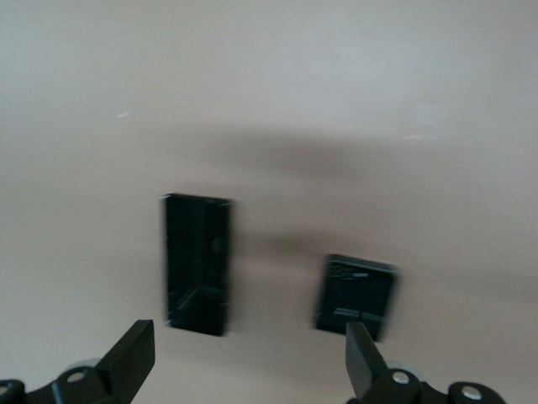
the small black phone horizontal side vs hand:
right
